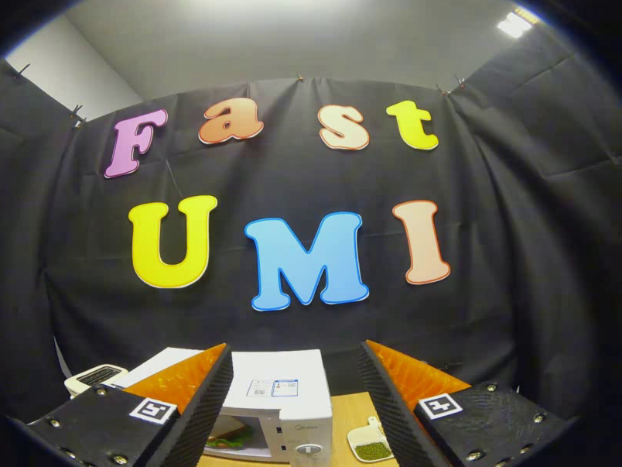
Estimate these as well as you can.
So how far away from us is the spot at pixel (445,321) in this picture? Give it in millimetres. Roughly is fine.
Maybe 678 mm.
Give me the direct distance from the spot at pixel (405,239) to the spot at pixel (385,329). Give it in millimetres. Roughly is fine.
Roughly 317 mm in a straight line.
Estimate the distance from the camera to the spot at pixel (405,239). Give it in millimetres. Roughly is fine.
Estimated at 731 mm.
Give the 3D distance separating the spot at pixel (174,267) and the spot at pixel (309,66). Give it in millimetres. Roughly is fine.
My estimate is 2018 mm.
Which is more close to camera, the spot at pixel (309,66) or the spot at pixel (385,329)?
Going with the spot at pixel (385,329).
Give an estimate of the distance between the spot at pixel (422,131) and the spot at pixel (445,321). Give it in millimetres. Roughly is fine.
My estimate is 786 mm.
